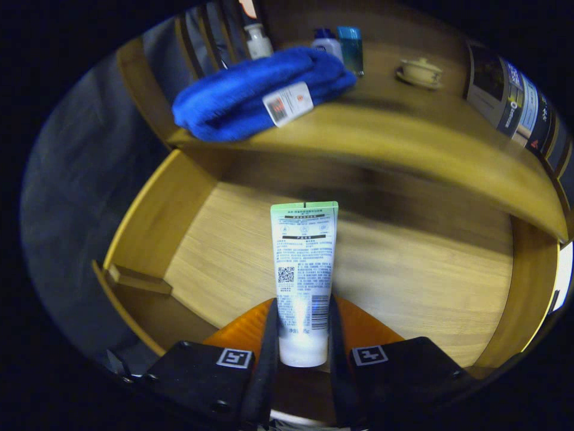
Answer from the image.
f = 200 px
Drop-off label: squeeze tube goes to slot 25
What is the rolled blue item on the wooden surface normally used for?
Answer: It looks like a towel, which is normally used for drying or wiping things.
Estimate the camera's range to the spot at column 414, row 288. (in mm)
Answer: 190mm.
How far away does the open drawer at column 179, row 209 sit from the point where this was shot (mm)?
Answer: 286mm.
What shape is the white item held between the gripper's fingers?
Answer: It is a long tube with a flat, wide end that narrows toward a rounded cap.
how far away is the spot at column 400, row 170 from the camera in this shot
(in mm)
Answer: 135mm.
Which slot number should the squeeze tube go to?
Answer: Slot 25
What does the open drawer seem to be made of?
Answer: Light brown wood
